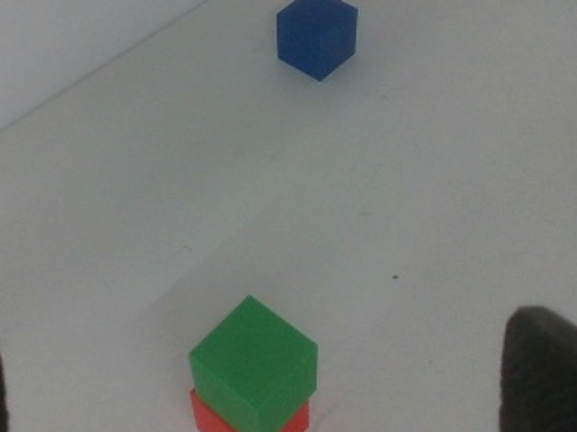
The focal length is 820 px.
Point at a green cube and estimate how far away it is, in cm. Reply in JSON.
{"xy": [255, 358], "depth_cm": 42.4}
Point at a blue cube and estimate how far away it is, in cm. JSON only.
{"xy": [319, 18], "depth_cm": 71.0}
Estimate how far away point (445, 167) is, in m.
0.654
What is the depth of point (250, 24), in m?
0.805
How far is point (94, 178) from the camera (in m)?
0.688
